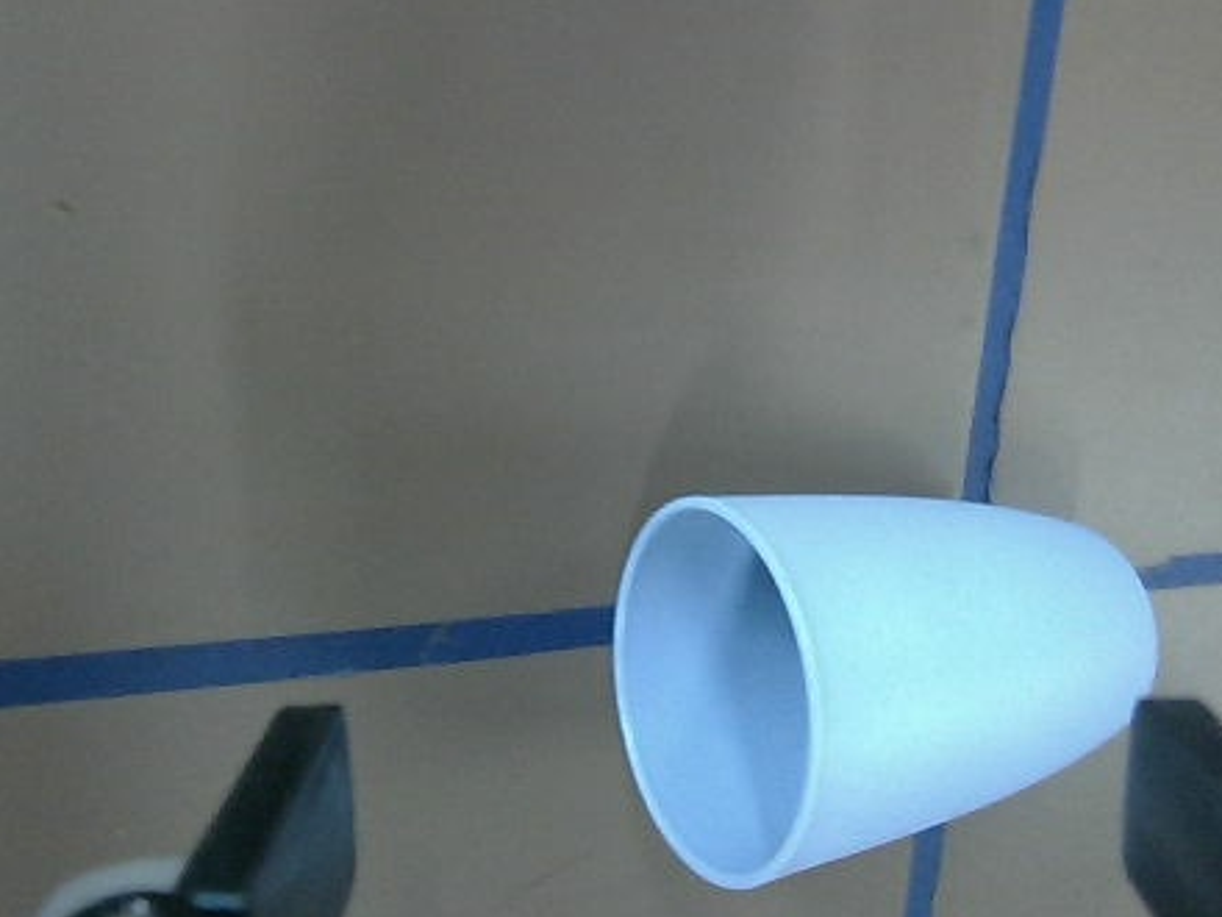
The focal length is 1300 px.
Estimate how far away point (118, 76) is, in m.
0.236
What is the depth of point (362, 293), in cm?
26.2
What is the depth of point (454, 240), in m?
0.268
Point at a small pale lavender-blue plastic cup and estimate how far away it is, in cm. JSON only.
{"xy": [851, 671], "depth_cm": 23.5}
